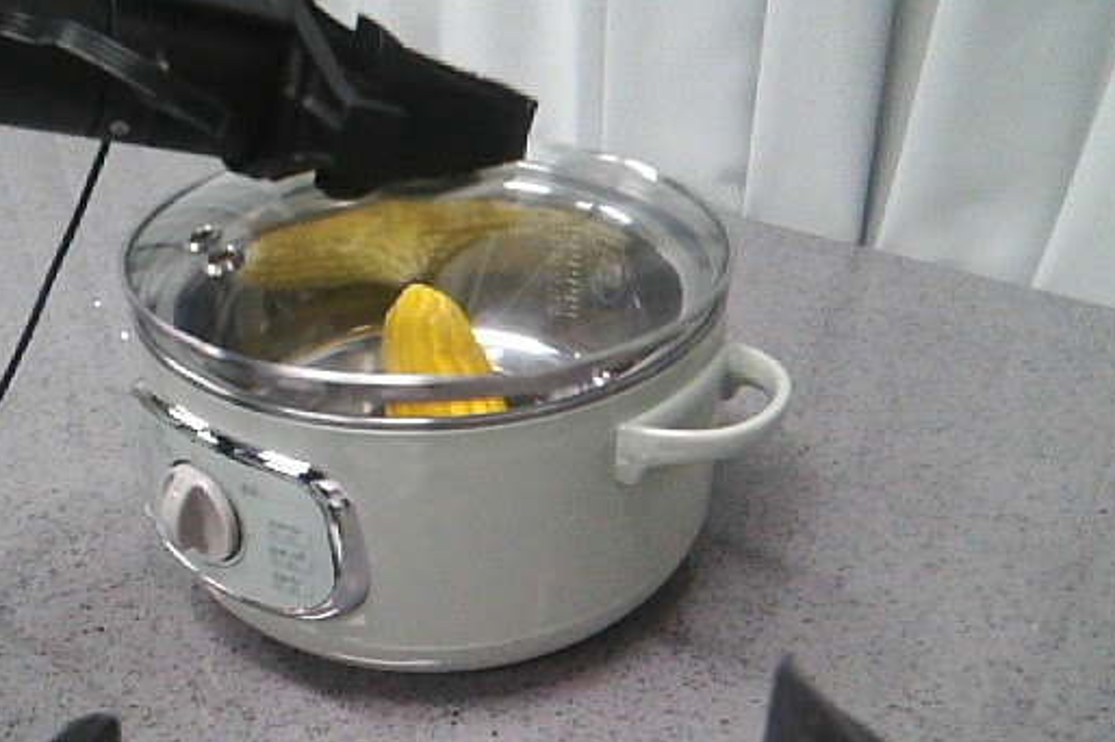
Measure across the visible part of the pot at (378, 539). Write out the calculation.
Physical size: about 23.5 cm
Edge pixels: (140, 437), (787, 390)
Apparent size = sqrt((787 - 140)^2 + (437 - 390)^2) = 649 px
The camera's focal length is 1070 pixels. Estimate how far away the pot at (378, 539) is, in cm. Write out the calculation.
Depth = focal length * physical size / apparent size = 1070 * 23.5 / 649 = 38.7 cm
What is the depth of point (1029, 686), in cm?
42.1
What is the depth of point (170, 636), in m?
0.460
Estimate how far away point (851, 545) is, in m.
0.490
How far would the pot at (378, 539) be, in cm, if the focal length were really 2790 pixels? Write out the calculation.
Depth = focal length * physical size / apparent size = 2790 * 23.5 / 649 = 101.0 cm
